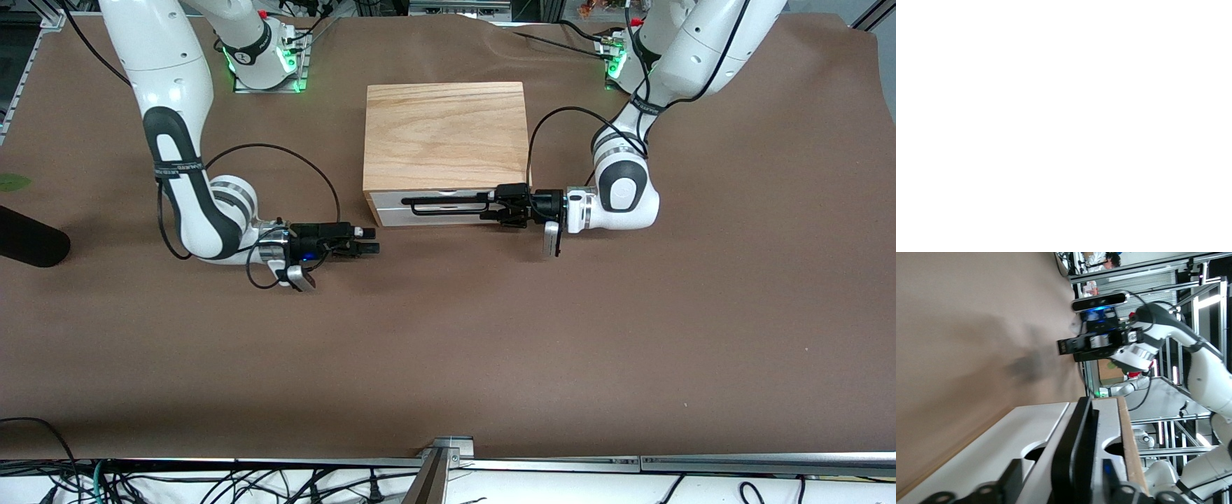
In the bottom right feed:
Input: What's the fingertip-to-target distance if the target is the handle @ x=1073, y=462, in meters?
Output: 0.032 meters
